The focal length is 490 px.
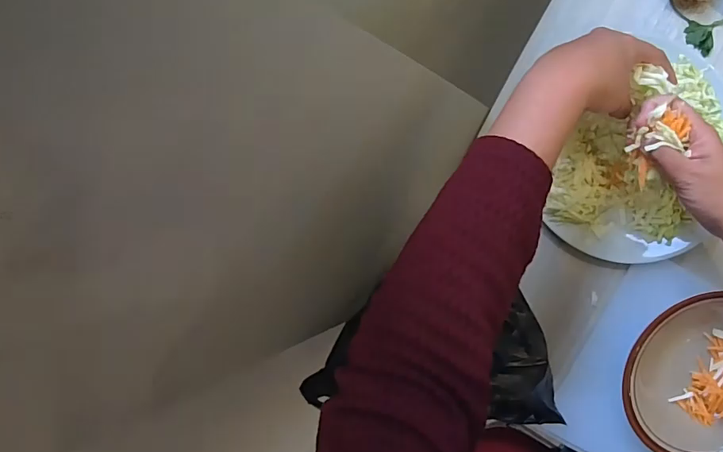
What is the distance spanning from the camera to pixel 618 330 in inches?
17.25

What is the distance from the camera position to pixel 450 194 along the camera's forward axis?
0.29m

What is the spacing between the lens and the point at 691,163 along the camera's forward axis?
0.975ft

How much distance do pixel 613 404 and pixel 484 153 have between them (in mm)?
337

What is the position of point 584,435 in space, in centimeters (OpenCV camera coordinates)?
(23.5, 23.5, 46.3)

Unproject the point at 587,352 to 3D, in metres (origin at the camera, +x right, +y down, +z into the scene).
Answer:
(0.231, 0.133, 0.457)

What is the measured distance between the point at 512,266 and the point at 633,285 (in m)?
0.23

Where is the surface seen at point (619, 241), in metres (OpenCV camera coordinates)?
(0.245, 0.013, 0.421)

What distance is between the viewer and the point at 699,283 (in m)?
0.39

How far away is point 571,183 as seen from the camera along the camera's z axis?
0.42 m

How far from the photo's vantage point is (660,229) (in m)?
0.40

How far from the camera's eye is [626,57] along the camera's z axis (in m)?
0.30

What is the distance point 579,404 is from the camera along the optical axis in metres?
0.46

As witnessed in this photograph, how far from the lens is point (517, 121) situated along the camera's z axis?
0.29 metres
